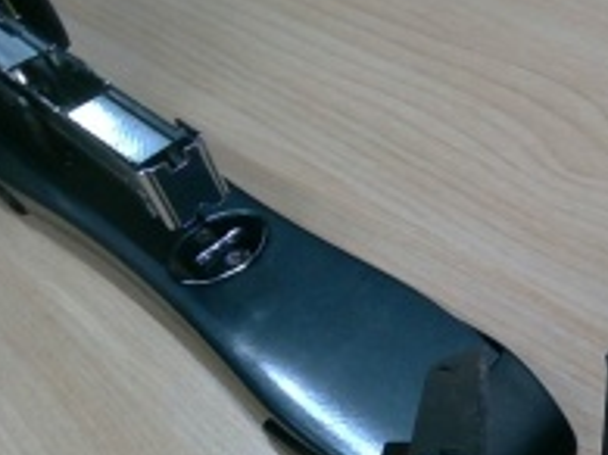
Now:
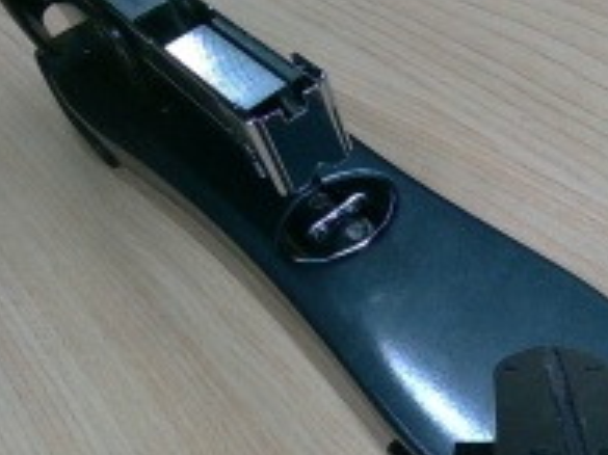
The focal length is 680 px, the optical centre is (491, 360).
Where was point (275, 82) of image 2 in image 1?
[163, 141]
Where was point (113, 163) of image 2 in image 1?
[21, 210]
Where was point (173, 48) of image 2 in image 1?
[75, 114]
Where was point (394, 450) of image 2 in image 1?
[270, 427]
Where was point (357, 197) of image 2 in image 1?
[235, 232]
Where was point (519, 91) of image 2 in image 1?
[375, 146]
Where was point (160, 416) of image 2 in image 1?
[66, 417]
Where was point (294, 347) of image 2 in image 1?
[182, 356]
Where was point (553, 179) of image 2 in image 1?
[399, 216]
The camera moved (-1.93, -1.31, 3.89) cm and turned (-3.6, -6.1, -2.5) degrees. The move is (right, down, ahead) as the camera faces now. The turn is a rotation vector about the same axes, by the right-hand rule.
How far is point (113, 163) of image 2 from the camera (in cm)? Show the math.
Match in image 1: (21, 210)
Lens distortion: small
Corrected for the turn = (21, 210) rotated by (3.6, 6.1, 2.5) degrees = (122, 158)
Parallax in x = 122 − 113 = 9 px, too small to triangulate
Depth ≈ 19.4 cm
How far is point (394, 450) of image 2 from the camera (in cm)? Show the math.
Match in image 1: (270, 427)
Lens distortion: small
Corrected for the turn = (270, 427) rotated by (3.6, 6.1, 2.5) degrees = (347, 375)
Parallax in y = 375 − 450 = -75 px
Pixels from centre = 375 − 360 = 15 px
Depth = (focal length × move down − pixels from centre × move ahead) / parallax = (680 × (-1.31) − 15 × 3.89) / (-75) = (-890.8 − 58.35) / (-75) = -949.15 / (-75) = 12.7 cm
